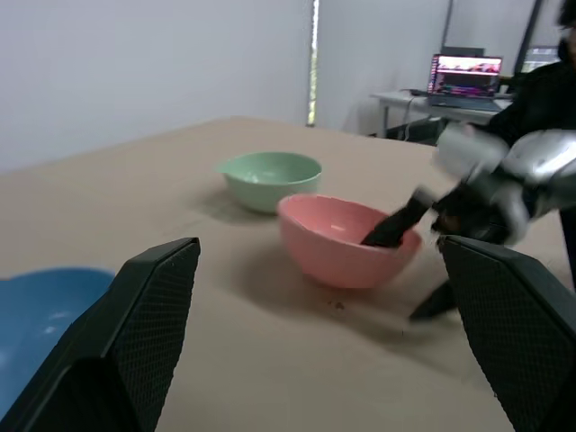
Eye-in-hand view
Please identify which of the point at (x=410, y=220) and the point at (x=421, y=349) is nearest the camera. Reply in plain English.
That's the point at (x=421, y=349).

Work out how far the point at (x=410, y=220) is from the point at (x=421, y=349). (in centimeters) Reply in plain English.
approx 10.5 cm

Find the distance between the point at (x=324, y=329) and the point at (x=166, y=260). (in centimeters) Reply in plain English.
They're about 22.1 cm apart.

Can you tell how much farther the camera is from the point at (x=309, y=192) than from the point at (x=537, y=414) in centimeters? Reply in plain English.
The point at (x=309, y=192) is 38.4 cm farther back.

How much farther from the camera is the point at (x=324, y=329) than the point at (x=156, y=405) in centimeters? Reply in plain English.
by 20.6 cm

Is the separation between the point at (x=166, y=260) and the camera under 5.2 cm?
No

